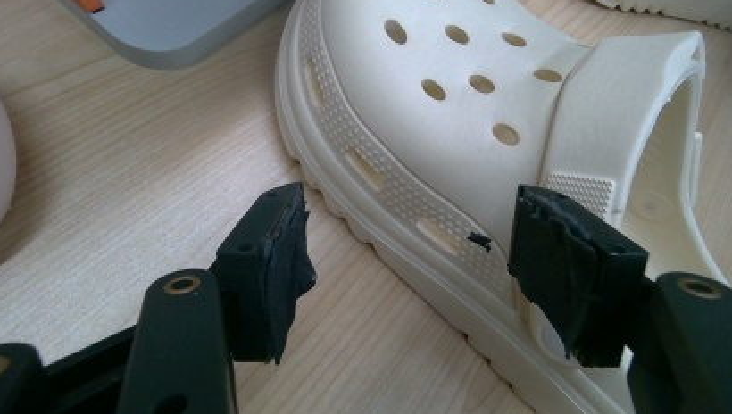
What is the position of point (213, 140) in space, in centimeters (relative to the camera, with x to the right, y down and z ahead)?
(-6.5, -2.8, 16.5)

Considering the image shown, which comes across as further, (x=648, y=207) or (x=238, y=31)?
(x=238, y=31)

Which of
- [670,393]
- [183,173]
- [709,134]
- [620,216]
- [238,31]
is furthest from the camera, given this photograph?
[709,134]

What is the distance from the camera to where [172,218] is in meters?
0.151

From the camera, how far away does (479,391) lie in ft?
0.551

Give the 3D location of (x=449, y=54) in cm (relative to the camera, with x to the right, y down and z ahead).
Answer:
(2.9, -5.2, 13.3)

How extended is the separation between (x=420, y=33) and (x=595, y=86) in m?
0.059

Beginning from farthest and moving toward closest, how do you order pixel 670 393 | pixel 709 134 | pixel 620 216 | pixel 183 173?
pixel 709 134 → pixel 183 173 → pixel 620 216 → pixel 670 393

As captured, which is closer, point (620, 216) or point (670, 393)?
point (670, 393)

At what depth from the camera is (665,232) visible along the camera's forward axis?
0.526ft

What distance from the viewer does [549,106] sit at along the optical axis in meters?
0.120

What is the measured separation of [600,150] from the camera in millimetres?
103

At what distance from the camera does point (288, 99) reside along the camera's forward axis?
0.516ft

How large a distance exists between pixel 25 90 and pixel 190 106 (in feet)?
0.188

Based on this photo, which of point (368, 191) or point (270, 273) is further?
point (368, 191)

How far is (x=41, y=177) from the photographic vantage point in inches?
5.58

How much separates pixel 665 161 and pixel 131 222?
205 mm

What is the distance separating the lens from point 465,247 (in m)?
0.136

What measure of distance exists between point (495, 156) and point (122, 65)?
0.155 m

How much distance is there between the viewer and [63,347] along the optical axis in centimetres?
12.9

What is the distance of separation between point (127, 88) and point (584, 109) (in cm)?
17.0

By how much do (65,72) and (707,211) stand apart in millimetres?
365

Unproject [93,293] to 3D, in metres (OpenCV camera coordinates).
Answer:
(-0.095, 0.030, 0.136)
